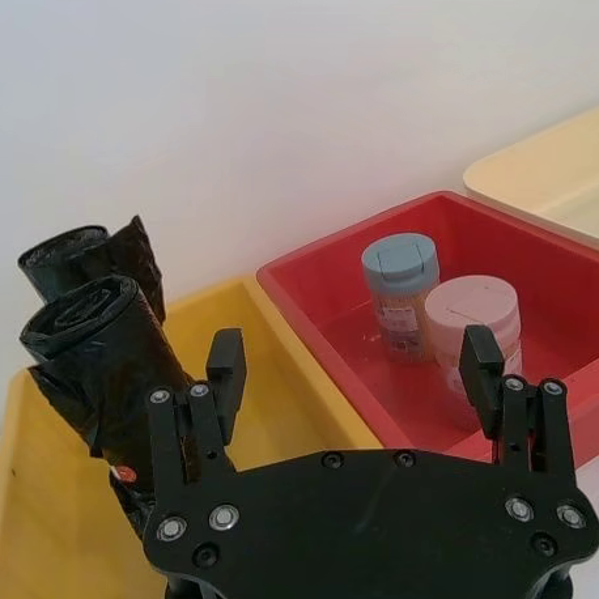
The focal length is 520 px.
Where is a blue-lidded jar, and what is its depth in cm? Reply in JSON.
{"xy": [402, 268], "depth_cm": 32.3}
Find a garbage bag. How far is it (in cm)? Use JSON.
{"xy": [81, 255], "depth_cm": 24.9}
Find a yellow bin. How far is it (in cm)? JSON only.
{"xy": [58, 543], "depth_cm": 27.7}
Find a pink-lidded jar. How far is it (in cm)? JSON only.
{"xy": [466, 301], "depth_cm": 27.7}
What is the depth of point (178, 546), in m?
0.094
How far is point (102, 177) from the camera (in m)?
0.391
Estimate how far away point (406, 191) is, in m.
0.509
